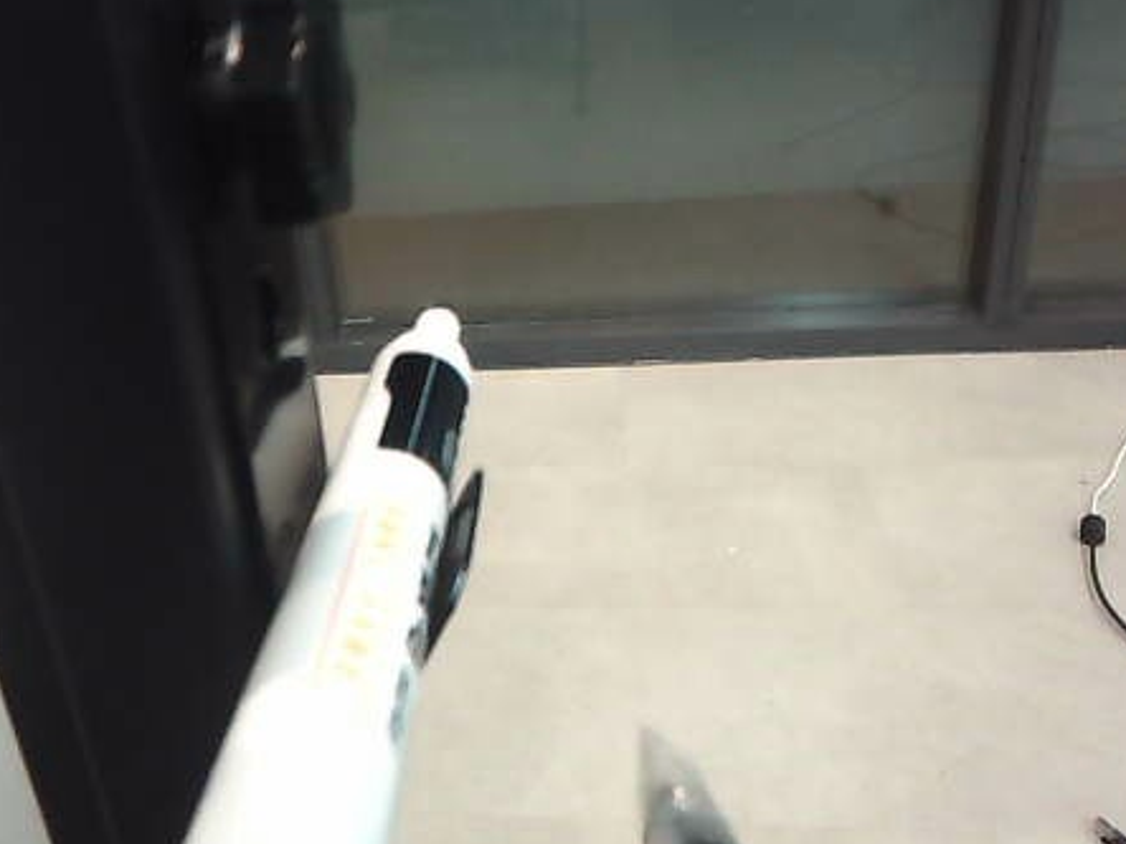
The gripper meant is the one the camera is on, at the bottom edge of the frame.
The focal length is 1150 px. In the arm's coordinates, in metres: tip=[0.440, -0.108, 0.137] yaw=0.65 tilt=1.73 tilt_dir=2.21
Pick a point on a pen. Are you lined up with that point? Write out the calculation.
Pen: at (351, 698)
Spot straight below the gripper: (295, 809)
Gap right in the image ≈ 0.004 m
Gap up in the image ≈ 0.004 m
Image right, in the arm's axes = (cos(yaw), sin(yaw)) = (cos(0.65), sin(0.65)) = (0.796, 0.605)
Image up, in the arm's axes = (-sin(yaw), cos(yaw)) = (-0.605, 0.796)
Move = gap right · image right + gap up · image up = 0.004 · (0.796, 0.605) + 0.004 · (-0.605, 0.796) = (0.001, 0.006) m
Goal = tip + move = (0.440, -0.108) + (0.001, 0.006) = (0.441, -0.102) m
Distance to move = √(0.001² + 0.006²) = 0.006 m
Lined up (within 0.02 m)? 0.006 < 0.02, so yes
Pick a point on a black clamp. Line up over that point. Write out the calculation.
Black clamp: at (265, 72)
Spot straight below the gripper: (295, 809)
Gap right in the image ≈ 0.002 m
Gap up in the image ≈ 0.020 m
Image right, in the arm's axes = (cos(yaw), sin(yaw)) = (cos(0.65), sin(0.65)) = (0.796, 0.605)
Image up, in the arm's axes = (-sin(yaw), cos(yaw)) = (-0.605, 0.796)
Move = gap right · image right + gap up · image up = 0.002 · (0.796, 0.605) + 0.020 · (-0.605, 0.796) = (-0.011, 0.017) m
Goal = tip + move = (0.440, -0.108) + (-0.011, 0.017) = (0.429, -0.091) m
Distance to move = √((-0.011)² + 0.017²) = 0.02025 m
Lined up to begin with (within 0.02 m)? 0.02025 ≥ 0.02, so no
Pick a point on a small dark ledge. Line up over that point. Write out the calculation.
Small dark ledge: at (457, 551)
Spot straight below the gripper: (295, 809)
Gap right in the image ≈ 0.013 m
Gap up in the image ≈ 0.033 m
Image right, in the arm's axes = (cos(yaw), sin(yaw)) = (cos(0.65), sin(0.65)) = (0.796, 0.605)
Image up, in the arm's axes = (-sin(yaw), cos(yaw)) = (-0.605, 0.796)
Move = gap right · image right + gap up · image up = 0.013 · (0.796, 0.605) + 0.033 · (-0.605, 0.796) = (-0.010, 0.034) m
Goal = tip + move = (0.440, -0.108) + (-0.010, 0.034) = (0.430, -0.074) m
Distance to move = √((-0.010)² + 0.034²) = 0.035 m
Lined up to begin with (within 0.02 m)? 0.035 ≥ 0.02, so no
